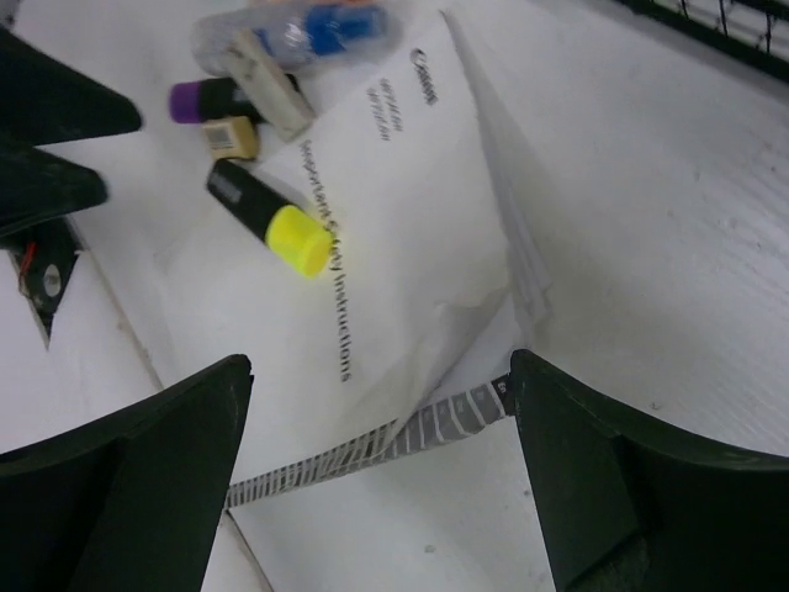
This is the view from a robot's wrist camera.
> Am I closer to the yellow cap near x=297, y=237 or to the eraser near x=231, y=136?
the yellow cap
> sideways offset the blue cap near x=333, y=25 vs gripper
left 2.4 centimetres
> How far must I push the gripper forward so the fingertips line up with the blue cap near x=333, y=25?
16.8 centimetres
